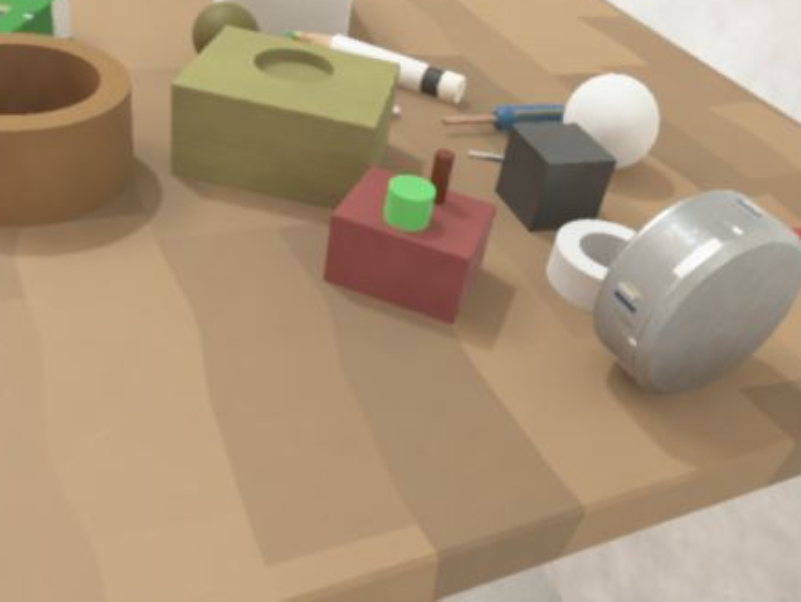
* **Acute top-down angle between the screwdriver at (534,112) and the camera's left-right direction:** 23°
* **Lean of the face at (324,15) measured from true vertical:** 0°
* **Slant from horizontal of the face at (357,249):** 90°
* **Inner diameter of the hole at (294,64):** 4.2 centimeters
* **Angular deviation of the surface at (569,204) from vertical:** 0°
